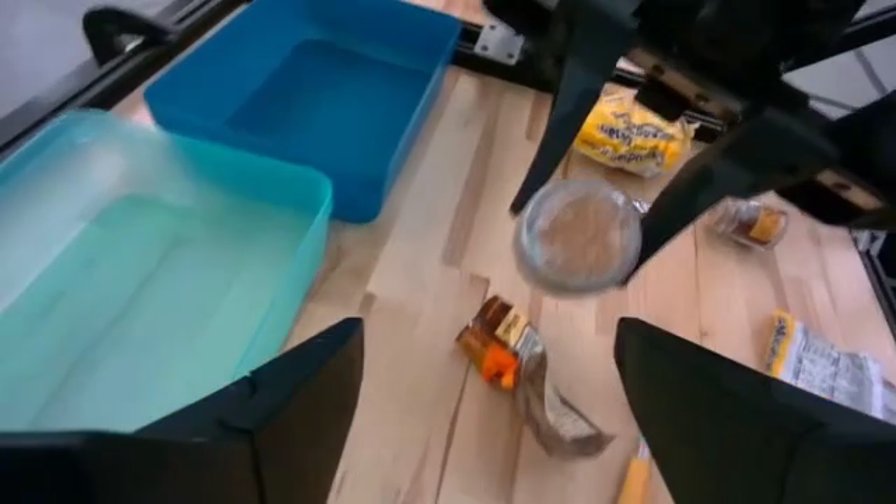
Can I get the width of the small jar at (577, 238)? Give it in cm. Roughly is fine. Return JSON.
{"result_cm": 4}
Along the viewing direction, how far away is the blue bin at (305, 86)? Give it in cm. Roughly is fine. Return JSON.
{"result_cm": 46}
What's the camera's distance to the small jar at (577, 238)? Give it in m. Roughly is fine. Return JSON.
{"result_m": 0.14}
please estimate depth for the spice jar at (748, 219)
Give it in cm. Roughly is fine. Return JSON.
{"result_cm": 42}
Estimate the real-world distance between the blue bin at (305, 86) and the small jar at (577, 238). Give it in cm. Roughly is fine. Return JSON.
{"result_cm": 41}
